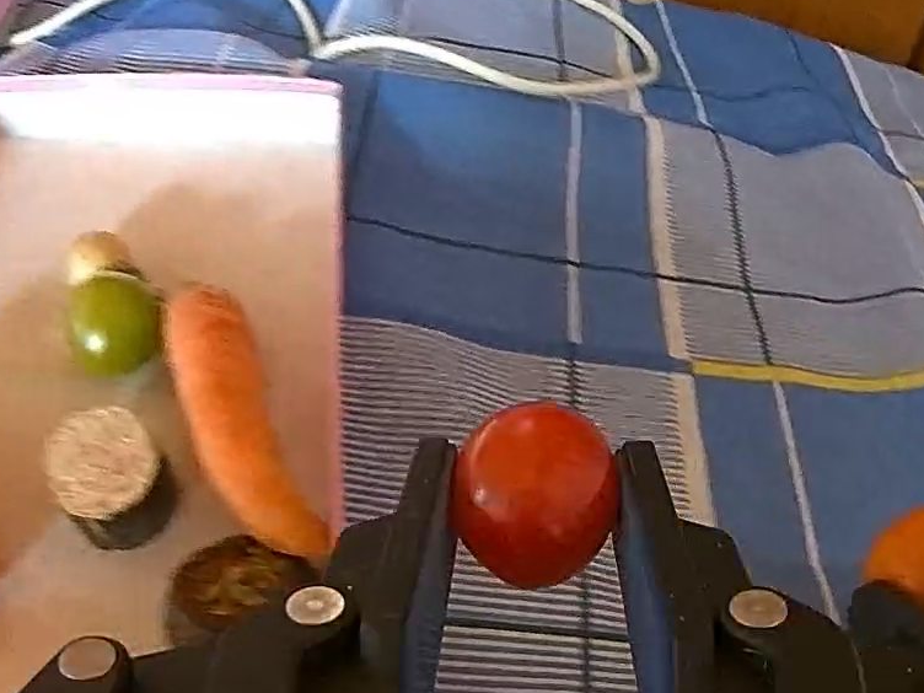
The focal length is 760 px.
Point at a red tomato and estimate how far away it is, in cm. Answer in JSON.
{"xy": [533, 508], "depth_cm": 10.5}
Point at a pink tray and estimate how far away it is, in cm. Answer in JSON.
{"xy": [213, 175], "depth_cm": 29.4}
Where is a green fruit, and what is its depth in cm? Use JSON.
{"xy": [109, 313], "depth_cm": 20.4}
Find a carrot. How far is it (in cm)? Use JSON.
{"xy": [205, 329], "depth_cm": 20.5}
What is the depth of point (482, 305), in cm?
28.0
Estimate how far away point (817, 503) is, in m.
0.24
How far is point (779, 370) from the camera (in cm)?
28.2
